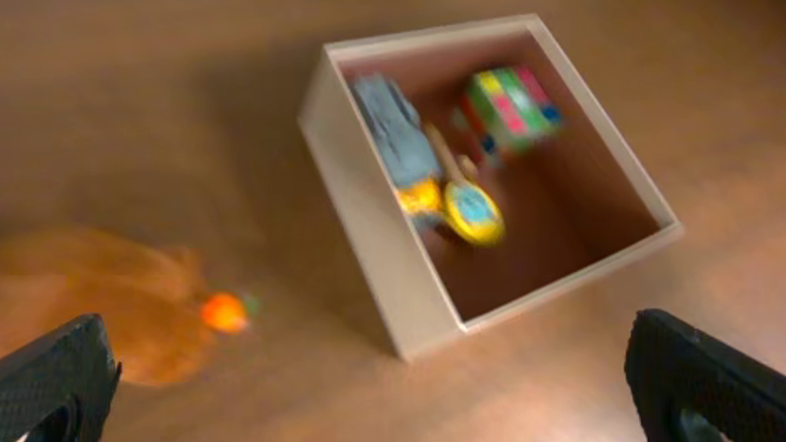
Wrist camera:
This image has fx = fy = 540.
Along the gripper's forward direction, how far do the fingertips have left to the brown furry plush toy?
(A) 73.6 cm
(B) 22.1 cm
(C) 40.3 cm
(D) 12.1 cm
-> D
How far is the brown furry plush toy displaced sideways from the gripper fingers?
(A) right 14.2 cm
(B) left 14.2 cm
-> B
